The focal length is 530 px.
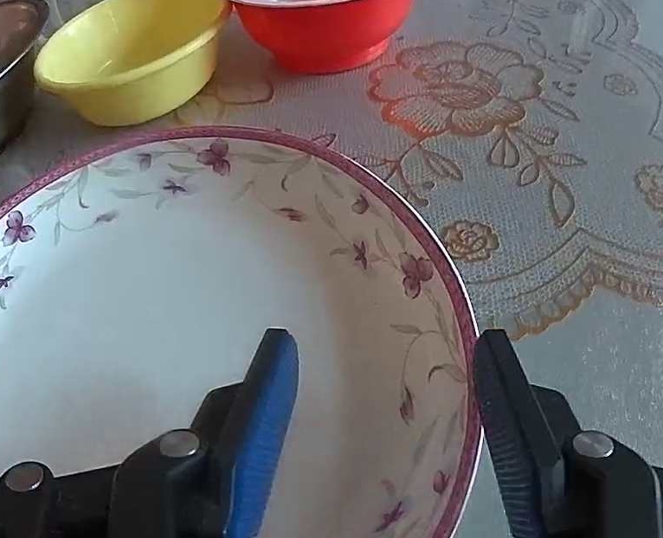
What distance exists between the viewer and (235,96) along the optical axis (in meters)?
0.27

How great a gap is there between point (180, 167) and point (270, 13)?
86mm

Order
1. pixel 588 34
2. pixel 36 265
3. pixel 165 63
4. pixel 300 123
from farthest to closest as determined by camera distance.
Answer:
pixel 588 34, pixel 300 123, pixel 165 63, pixel 36 265

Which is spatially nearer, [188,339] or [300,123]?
[188,339]

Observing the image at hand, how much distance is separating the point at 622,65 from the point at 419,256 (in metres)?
0.20

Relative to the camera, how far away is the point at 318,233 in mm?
190

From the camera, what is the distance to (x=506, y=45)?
0.27 m

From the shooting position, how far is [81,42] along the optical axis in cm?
27.5

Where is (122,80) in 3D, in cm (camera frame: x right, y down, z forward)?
(-9.8, -8.3, 22.0)

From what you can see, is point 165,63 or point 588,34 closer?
point 165,63

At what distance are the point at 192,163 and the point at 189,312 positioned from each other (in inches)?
2.49

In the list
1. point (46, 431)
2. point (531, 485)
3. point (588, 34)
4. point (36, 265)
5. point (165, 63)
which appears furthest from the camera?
point (588, 34)

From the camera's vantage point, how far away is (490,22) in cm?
29.1

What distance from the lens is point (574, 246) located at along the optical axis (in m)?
0.19

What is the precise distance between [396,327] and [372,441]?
36 mm

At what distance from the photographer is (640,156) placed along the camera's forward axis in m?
0.21

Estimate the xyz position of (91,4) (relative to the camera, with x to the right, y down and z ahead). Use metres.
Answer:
(-0.216, -0.220, 0.388)

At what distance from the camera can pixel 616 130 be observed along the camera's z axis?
222 mm

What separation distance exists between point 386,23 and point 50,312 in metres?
0.20

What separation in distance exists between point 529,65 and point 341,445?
0.727ft

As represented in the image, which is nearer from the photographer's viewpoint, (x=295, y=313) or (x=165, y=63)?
(x=295, y=313)

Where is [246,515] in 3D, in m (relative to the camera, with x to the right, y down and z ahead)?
(-0.013, 0.037, 0.074)

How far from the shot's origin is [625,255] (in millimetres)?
180
